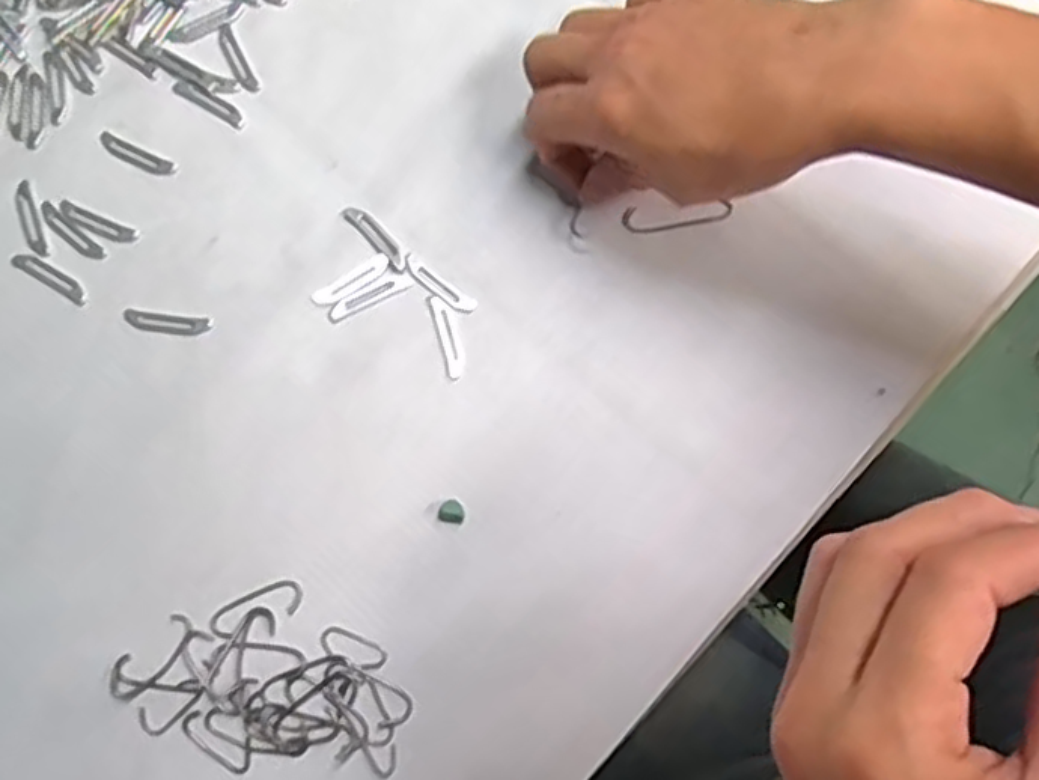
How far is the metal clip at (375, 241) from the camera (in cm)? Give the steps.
Endpoints: (345, 208), (404, 266)
Physical span ≈ 3.3 cm
Span in the image = √((404 − 345)² + (266 − 208)²) = 83 px
Focal length ≈ 890 px
Depth = focal length × physical span / span in the image = 890 × 3.3 / 83 = 35.4 cm
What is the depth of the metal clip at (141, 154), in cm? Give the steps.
Endpoints: (99, 136), (175, 172)
Physical span ≈ 3.4 cm
Span in the image = √((175 − 99)² + (172 − 136)²) = 84 px
Depth = focal length × physical span / span in the image = 890 × 3.4 / 84 = 36.0 cm
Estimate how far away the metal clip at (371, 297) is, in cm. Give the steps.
Endpoints: (328, 318), (409, 275)
Physical span ≈ 3.6 cm
Span in the image = √((409 − 328)² + (318 − 275)²) = 92 px
Depth = focal length × physical span / span in the image = 890 × 3.6 / 92 = 34.8 cm
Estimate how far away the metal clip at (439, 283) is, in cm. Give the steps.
Endpoints: (406, 263), (472, 311)
Physical span ≈ 3.2 cm
Span in the image = √((472 − 406)² + (311 − 263)²) = 82 px
Depth = focal length × physical span / span in the image = 890 × 3.2 / 82 = 34.7 cm
